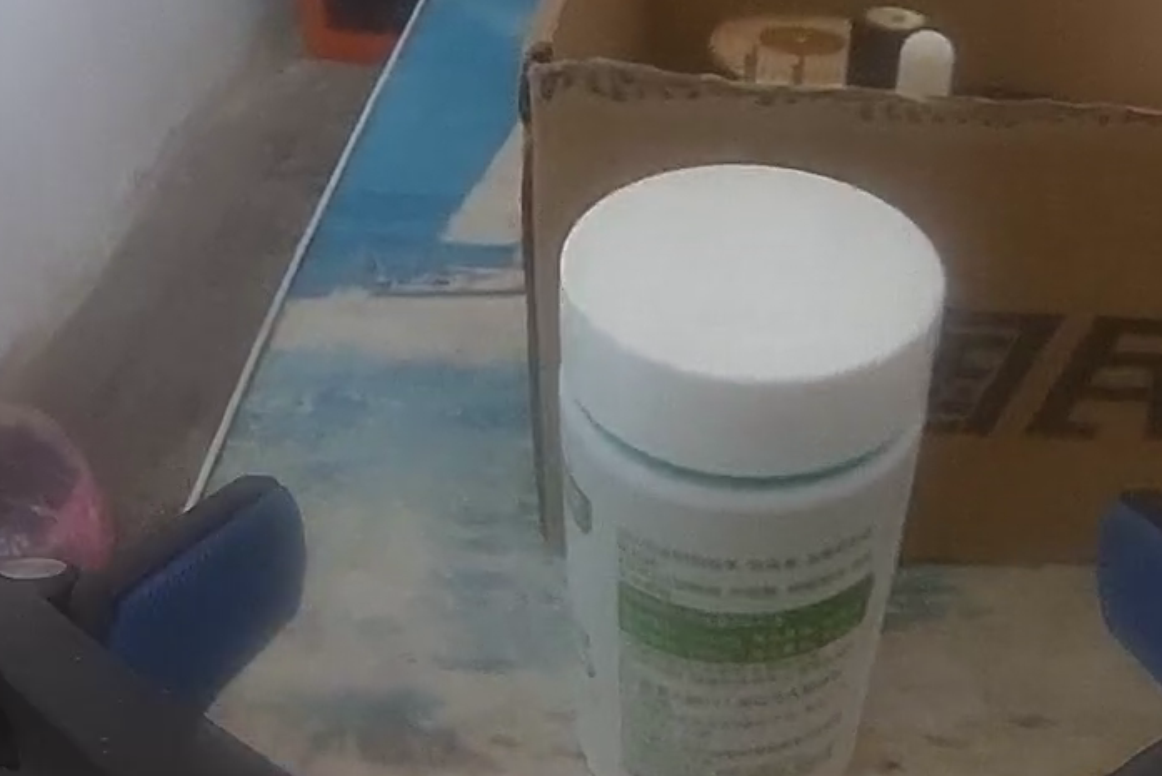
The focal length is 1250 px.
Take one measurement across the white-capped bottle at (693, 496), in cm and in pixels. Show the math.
True size ≈ 4.9 cm
Edges: (557, 480), (906, 523)
Size in the image = sqrt((906 - 557)^2 + (523 - 480)^2) = 352 px
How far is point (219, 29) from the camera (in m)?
1.36
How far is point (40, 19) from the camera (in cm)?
98.8
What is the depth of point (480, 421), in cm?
29.1
